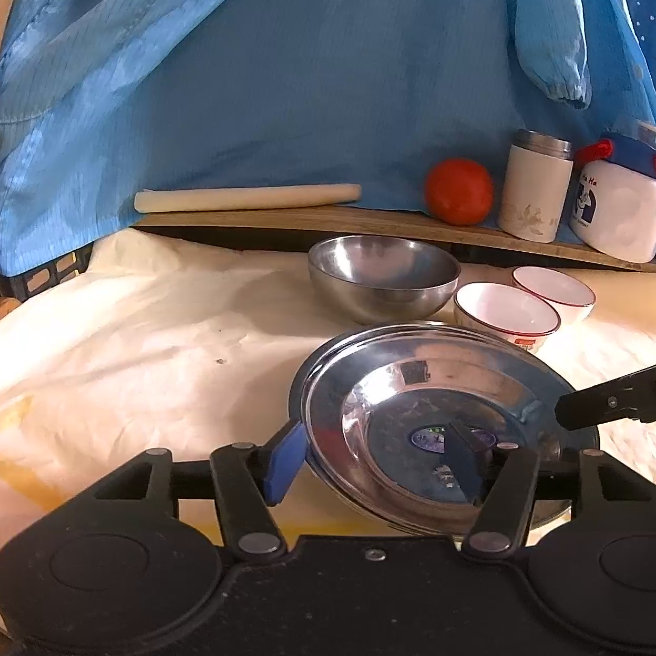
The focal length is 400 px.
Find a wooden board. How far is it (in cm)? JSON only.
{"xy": [334, 218], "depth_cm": 36.0}
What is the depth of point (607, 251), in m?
0.362
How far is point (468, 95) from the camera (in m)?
0.330
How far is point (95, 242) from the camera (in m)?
0.330
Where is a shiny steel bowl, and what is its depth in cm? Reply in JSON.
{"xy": [416, 291], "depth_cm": 27.7}
